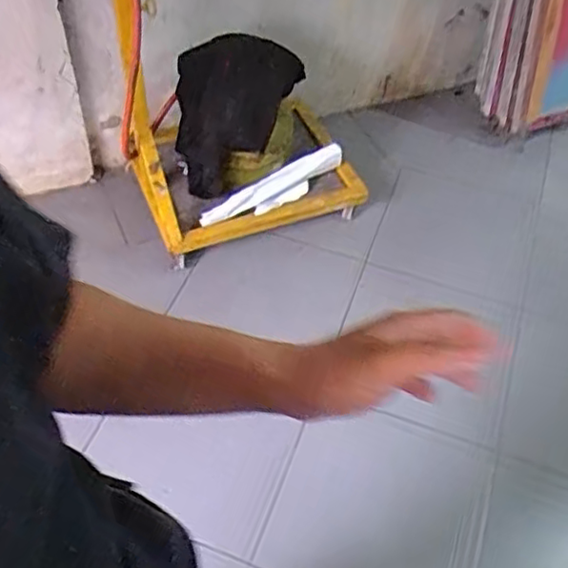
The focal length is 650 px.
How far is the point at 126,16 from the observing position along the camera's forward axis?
133.6 cm

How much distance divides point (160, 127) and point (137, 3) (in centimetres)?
44.4

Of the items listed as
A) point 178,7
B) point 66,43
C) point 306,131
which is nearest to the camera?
point 66,43

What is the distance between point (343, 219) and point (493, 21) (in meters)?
0.769

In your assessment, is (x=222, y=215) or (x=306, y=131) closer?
(x=222, y=215)

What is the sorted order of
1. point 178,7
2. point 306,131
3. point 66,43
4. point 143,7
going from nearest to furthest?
point 143,7 < point 66,43 < point 178,7 < point 306,131

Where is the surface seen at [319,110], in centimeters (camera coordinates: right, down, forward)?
(11.3, -55.1, 206.7)

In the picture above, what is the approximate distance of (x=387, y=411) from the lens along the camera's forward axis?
1.426 m

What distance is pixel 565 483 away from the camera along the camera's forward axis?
1.400 m

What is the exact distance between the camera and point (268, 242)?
1.777 meters

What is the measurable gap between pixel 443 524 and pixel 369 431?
242 millimetres

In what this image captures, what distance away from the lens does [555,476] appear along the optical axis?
141.8cm

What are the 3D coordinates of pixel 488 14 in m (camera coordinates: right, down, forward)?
(0.612, -0.806, 1.969)

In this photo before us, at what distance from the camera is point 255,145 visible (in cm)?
161.8

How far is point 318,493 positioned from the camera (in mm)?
1415

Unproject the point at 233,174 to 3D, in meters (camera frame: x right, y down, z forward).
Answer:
(-0.126, -0.275, 1.639)

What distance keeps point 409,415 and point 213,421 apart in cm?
44.6

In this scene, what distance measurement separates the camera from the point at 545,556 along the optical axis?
1309mm

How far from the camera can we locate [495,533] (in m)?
1.367

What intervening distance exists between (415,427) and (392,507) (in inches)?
6.95

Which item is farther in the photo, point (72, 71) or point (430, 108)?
point (430, 108)

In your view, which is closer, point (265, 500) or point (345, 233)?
point (265, 500)

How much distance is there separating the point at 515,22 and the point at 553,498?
4.399 ft
